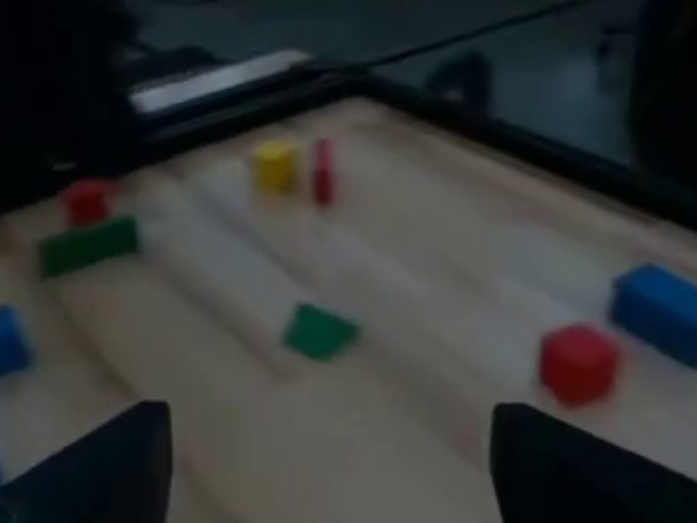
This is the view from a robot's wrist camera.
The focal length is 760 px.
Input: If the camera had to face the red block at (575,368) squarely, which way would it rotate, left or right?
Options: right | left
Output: right
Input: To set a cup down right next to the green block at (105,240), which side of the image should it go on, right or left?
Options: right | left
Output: left
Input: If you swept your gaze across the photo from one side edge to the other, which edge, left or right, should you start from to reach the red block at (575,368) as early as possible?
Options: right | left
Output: right
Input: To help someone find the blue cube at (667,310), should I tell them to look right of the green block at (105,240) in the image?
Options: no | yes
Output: yes
